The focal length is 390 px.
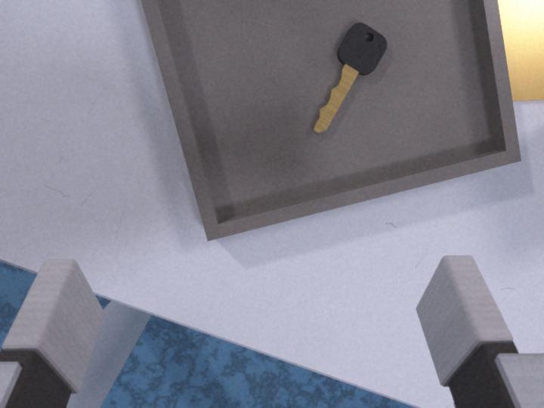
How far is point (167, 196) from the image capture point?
18.0 cm

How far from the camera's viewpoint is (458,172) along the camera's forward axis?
175 mm

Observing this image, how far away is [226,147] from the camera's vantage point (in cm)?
17.4

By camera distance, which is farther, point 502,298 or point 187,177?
point 502,298

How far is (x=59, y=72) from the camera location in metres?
0.169

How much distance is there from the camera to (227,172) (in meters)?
0.176

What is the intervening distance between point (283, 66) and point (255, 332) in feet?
0.416

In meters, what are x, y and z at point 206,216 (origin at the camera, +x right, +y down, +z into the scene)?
(-0.028, 0.005, 0.169)

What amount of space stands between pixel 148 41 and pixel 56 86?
0.045 m

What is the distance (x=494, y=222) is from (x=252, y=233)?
121mm

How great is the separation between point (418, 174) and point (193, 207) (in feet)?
0.340

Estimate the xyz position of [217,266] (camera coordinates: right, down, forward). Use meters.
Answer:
(-0.026, 0.030, 0.186)

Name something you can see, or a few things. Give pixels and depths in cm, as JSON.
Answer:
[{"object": "tray", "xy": [289, 71], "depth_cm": 17.2}, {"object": "key", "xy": [354, 64], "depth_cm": 17.1}]

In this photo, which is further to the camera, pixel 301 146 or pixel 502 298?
pixel 502 298

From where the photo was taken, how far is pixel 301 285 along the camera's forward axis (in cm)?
19.0

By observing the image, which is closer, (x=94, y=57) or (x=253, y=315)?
(x=94, y=57)

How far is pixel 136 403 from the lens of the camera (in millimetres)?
951

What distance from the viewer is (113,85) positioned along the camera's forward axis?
172mm
